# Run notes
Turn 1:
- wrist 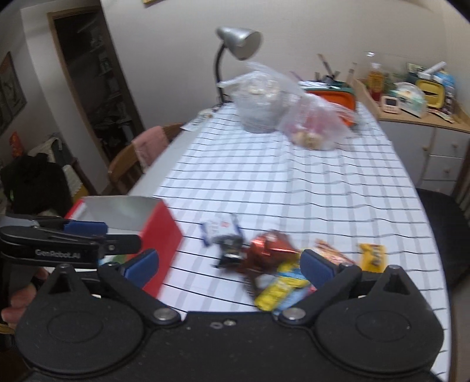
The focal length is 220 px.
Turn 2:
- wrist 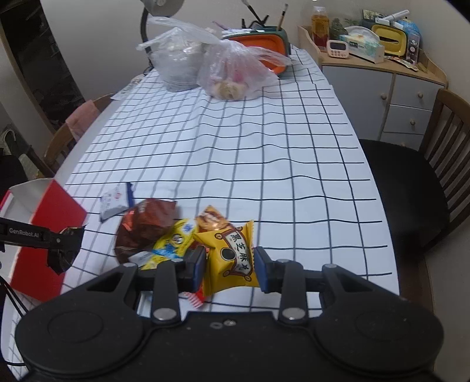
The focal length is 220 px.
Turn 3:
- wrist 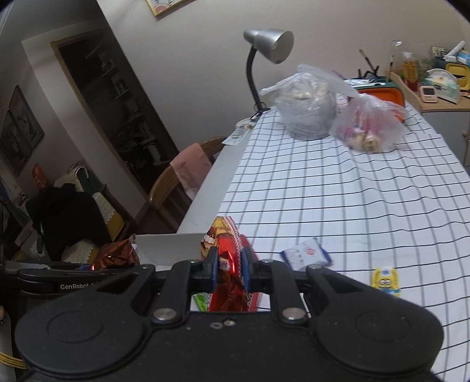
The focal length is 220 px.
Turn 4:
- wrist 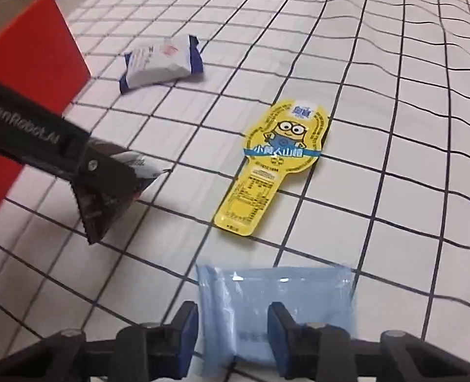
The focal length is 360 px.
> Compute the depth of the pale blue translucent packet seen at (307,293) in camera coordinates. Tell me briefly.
Its depth is about 18.4 cm.
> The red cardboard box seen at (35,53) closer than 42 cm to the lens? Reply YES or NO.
YES
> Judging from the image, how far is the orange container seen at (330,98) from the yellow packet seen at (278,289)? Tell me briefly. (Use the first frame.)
Around 56.3 cm.
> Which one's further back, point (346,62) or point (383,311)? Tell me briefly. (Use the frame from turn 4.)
I'd go with point (346,62).
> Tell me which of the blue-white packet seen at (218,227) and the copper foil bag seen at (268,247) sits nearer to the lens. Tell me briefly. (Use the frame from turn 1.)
Going with the copper foil bag.
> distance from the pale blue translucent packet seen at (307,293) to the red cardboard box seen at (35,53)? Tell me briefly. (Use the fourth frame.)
That's roughly 28.6 cm.
